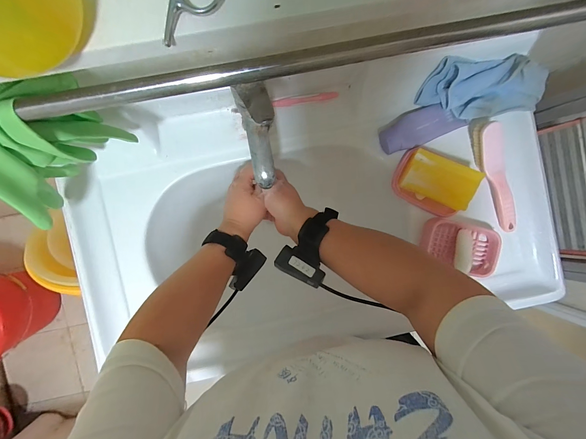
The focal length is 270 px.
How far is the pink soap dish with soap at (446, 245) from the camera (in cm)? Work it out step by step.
Edges: (422, 228), (498, 260)
Physical span ≈ 14.6 cm
Apparent span = √((498 - 422)² + (260 - 228)²) = 82 px
Depth = focal length · physical span / apparent span = 270 · 14.6 / 82 = 48.1 cm
